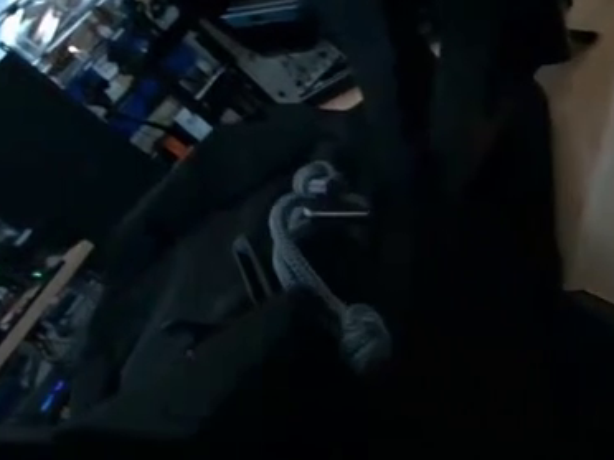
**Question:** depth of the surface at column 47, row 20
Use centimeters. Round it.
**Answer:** 481 centimeters

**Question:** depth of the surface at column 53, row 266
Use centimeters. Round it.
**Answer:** 260 centimeters

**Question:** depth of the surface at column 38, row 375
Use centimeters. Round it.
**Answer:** 265 centimeters

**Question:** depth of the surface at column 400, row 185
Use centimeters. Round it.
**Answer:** 15 centimeters

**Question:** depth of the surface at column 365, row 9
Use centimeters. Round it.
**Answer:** 15 centimeters

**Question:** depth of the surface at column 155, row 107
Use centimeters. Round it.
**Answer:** 374 centimeters

